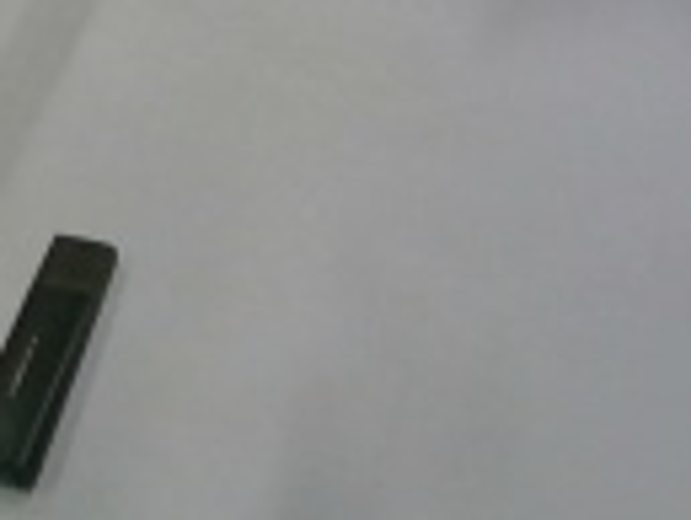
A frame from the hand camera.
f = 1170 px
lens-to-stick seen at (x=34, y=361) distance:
25cm
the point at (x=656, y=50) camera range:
33cm
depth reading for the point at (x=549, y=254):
28cm
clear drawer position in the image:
can't see any clear drawer
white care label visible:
no
